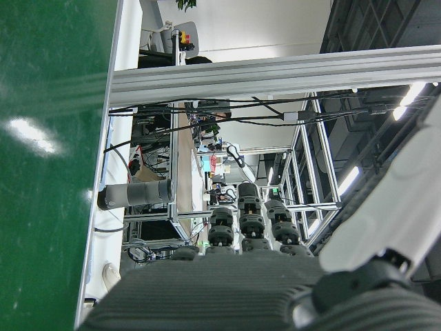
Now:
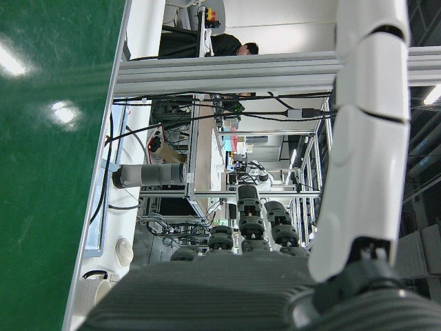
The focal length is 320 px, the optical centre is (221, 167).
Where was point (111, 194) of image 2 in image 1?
[96, 215]
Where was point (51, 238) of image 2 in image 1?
[56, 246]
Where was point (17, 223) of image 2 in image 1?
[22, 226]
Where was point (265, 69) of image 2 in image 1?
[259, 73]
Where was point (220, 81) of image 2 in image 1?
[214, 87]
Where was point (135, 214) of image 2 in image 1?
[120, 236]
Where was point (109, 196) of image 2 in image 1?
[95, 218]
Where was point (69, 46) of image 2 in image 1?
[70, 38]
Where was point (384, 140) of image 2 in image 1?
out of view
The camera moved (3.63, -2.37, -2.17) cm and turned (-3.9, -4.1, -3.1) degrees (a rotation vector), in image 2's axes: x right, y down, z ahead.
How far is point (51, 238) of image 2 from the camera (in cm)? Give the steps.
Match in image 1: (56, 246)
Lens distortion: small
Corrected for the turn = (56, 246) rotated by (3.9, 4.1, 3.1) degrees = (83, 213)
Parallax in x = 83 − 51 = 32 px
Pixels from centre = 83 − 221 = -138 px
Depth = (focal length × move right − pixels from centre × move ahead) / parallax = (320 × 3.63 − (-138) × (-2.17)) / 32 = (1161.6 − 299.46) / 32 = 862.14 / 32 = 26.9 cm
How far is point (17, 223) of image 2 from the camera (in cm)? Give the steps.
Match in image 1: (22, 226)
Lens distortion: small
Corrected for the turn = (22, 226) rotated by (3.9, 4.1, 3.1) degrees = (52, 192)
Parallax in x = 52 − 17 = 35 px
Pixels from centre = 52 − 221 = -169 px
Depth = (focal length × move right − pixels from centre × move ahead) / parallax = (320 × 3.63 − (-169) × (-2.17)) / 35 = (1161.6 − 366.73) / 35 = 794.87 / 35 = 22.7 cm
